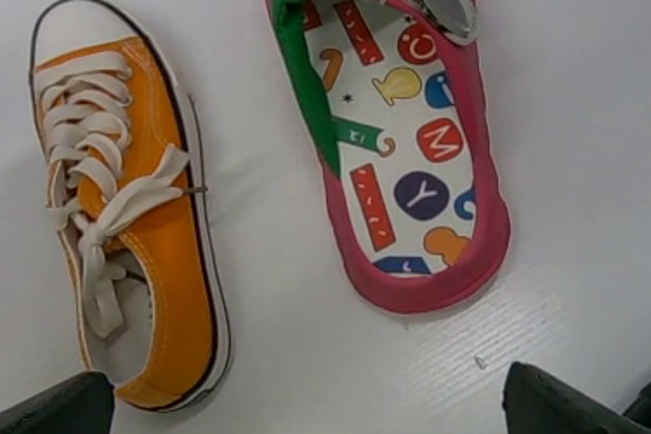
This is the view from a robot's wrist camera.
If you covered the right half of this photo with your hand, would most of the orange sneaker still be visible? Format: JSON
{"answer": "yes"}
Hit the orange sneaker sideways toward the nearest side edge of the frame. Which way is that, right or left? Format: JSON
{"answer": "left"}
